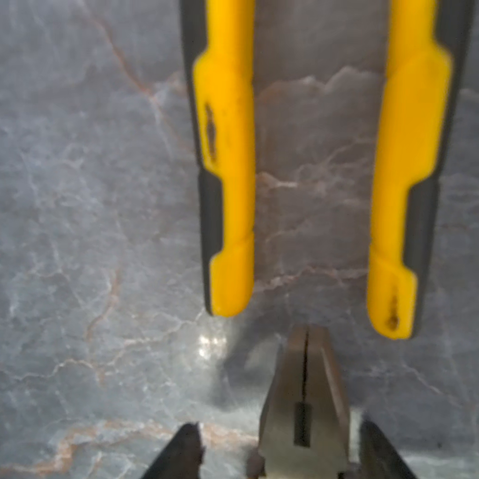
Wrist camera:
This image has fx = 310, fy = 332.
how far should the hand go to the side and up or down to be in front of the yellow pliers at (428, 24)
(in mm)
Right by 24 millimetres, then up by 98 millimetres.
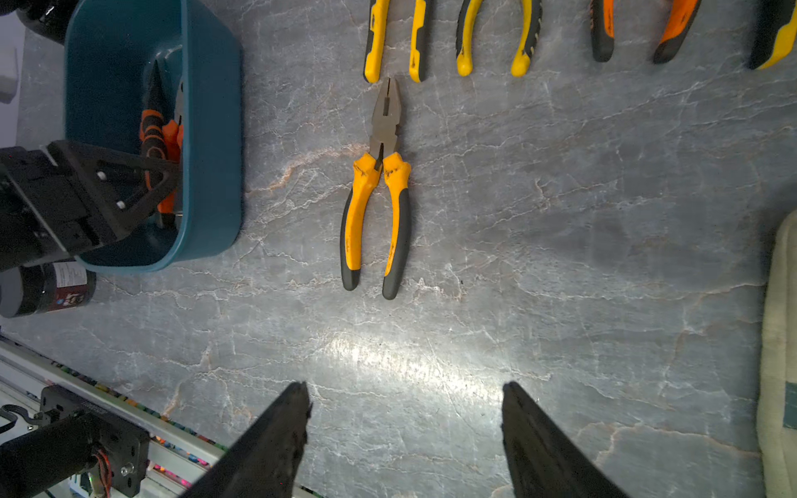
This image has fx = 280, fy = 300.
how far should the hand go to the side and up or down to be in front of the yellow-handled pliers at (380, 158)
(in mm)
Left by 18 millimetres, then up by 43 millimetres.
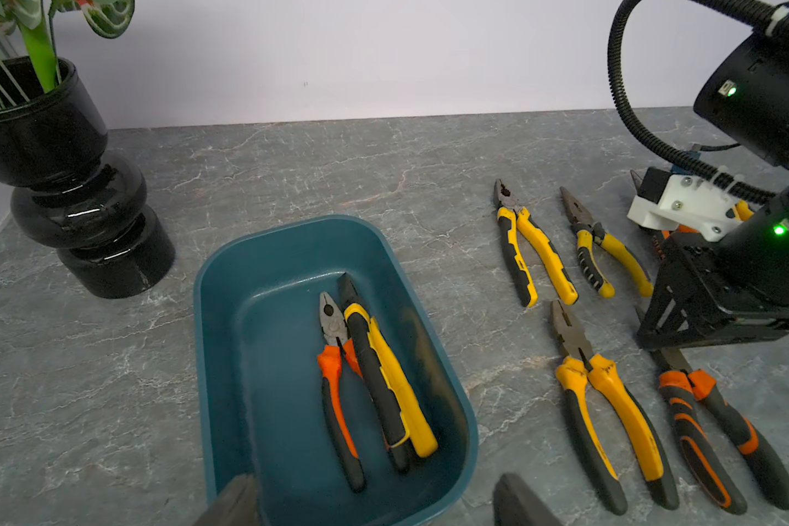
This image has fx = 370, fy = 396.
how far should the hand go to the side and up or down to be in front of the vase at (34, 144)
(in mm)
Left by 240 millimetres, then up by 52 millimetres.
